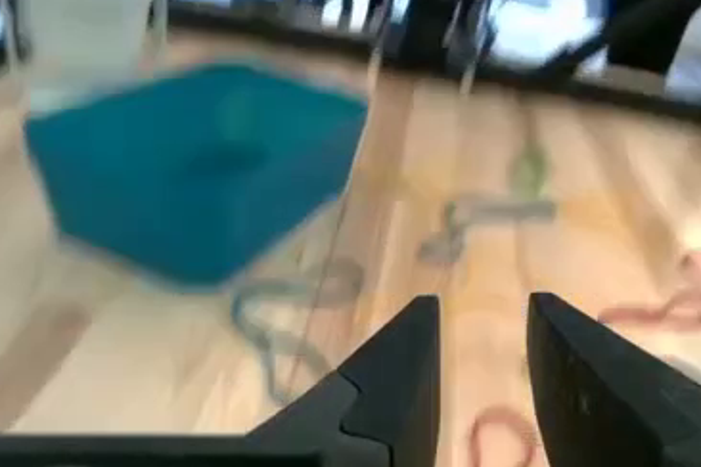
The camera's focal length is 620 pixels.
**Question:** Moving forward 10 centimeters along where it's aimed, does the hand stay short of the teal bin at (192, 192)? (yes/no)
**Answer:** Yes.

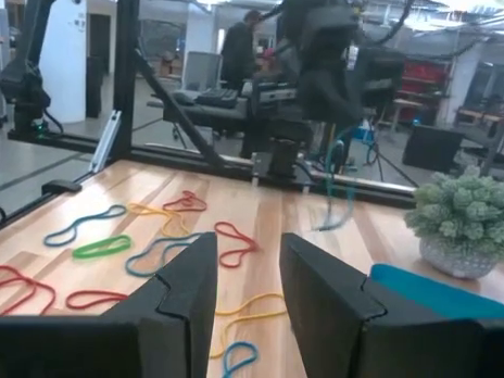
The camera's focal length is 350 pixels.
**Question:** Moving forward 42 centimeters along where it's aimed, does the hand stay short of the spiky green plant? (yes/no)
**Answer:** No.

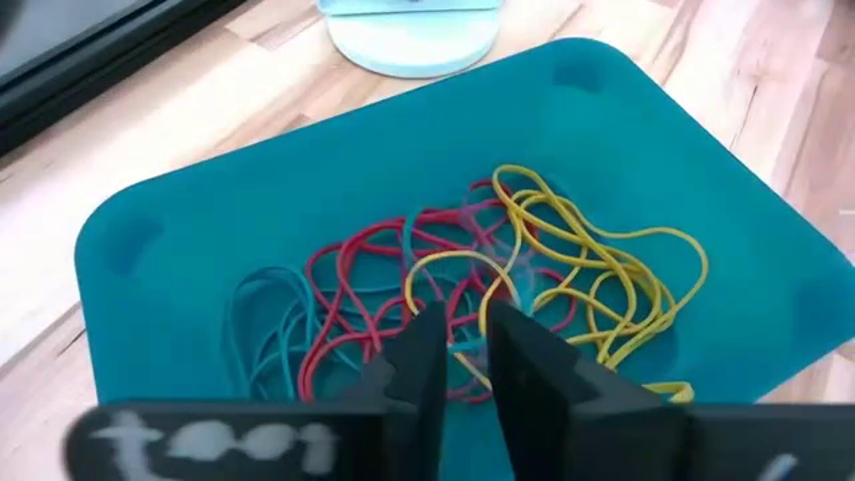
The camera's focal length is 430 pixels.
**Question:** Moving forward 4 centimeters along where it's aimed, does the hand stay short of the teal bin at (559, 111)? (yes/no)
**Answer:** Yes.

